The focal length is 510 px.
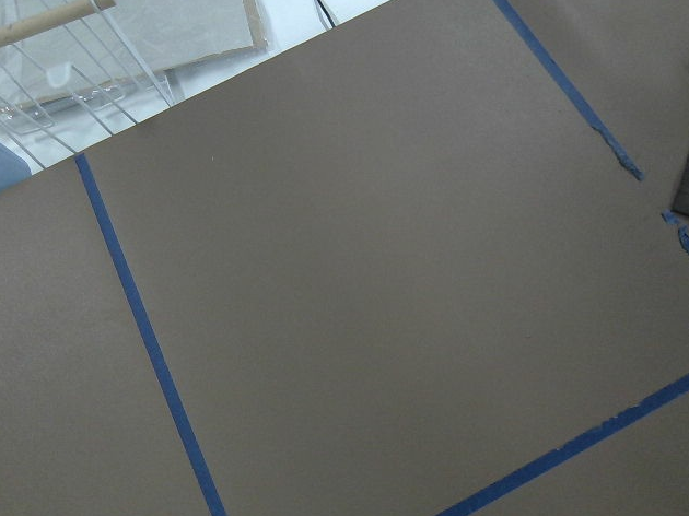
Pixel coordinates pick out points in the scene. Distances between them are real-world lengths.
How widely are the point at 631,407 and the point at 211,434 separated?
0.306 meters

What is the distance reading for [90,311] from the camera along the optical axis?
41.7 cm

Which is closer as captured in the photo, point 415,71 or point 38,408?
point 38,408

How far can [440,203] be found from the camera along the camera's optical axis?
0.416 m

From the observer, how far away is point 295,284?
16.06 inches

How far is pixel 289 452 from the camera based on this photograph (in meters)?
0.373

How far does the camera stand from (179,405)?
15.32 inches

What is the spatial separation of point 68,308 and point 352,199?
9.89 inches

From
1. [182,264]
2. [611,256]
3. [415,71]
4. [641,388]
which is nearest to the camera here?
[641,388]

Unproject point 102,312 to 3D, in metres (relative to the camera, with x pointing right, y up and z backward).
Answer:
(-0.198, -0.044, -0.416)

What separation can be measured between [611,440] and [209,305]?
315 mm

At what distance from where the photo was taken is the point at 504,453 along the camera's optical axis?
359 mm

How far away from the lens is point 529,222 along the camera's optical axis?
40.5 cm

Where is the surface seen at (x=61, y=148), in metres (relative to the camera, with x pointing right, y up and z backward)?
(-0.299, 0.116, -0.539)

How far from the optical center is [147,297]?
1.367ft

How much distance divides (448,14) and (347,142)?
0.513ft

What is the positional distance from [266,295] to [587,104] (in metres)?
0.313

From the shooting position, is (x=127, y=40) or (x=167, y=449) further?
(x=127, y=40)

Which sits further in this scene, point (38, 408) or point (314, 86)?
point (314, 86)

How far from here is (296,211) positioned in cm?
42.6

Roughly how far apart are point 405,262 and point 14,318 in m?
0.325

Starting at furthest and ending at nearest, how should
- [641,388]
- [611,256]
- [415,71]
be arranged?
[415,71], [611,256], [641,388]

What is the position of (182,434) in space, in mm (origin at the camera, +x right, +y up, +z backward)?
(-122, -133, -383)
